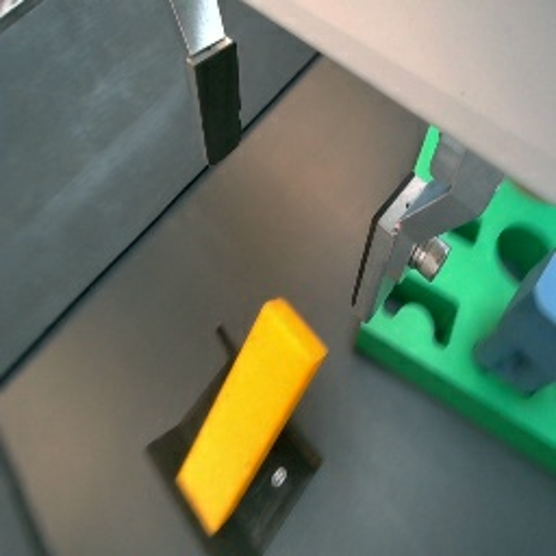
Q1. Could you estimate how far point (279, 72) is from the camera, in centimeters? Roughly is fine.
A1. It's about 47 centimeters away.

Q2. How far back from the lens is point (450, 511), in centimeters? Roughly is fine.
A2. Looks like 30 centimeters.

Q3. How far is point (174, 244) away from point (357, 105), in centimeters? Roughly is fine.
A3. Somewhere around 28 centimeters.

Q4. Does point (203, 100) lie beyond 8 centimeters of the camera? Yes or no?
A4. yes

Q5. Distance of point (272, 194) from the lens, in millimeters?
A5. Roughly 427 millimeters from the viewpoint.

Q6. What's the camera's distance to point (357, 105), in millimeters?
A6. The camera is 463 millimeters from point (357, 105).

